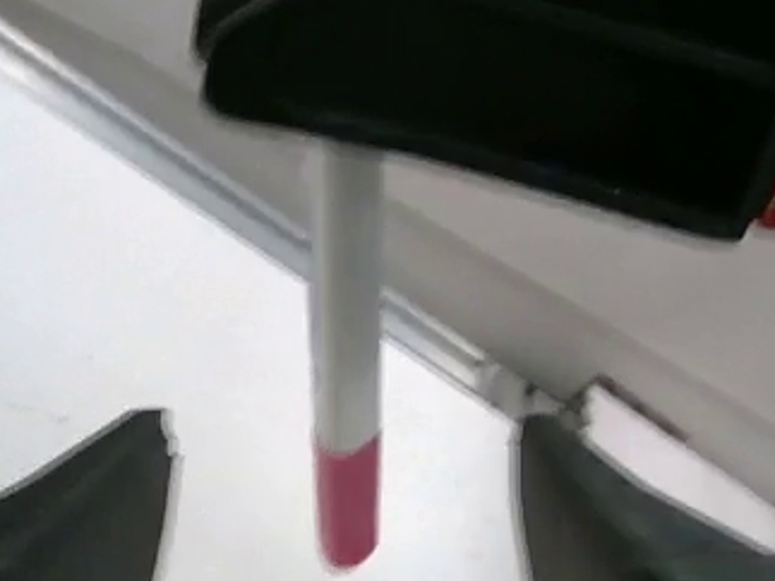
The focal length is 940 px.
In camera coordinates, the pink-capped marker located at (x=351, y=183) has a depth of 143 mm.
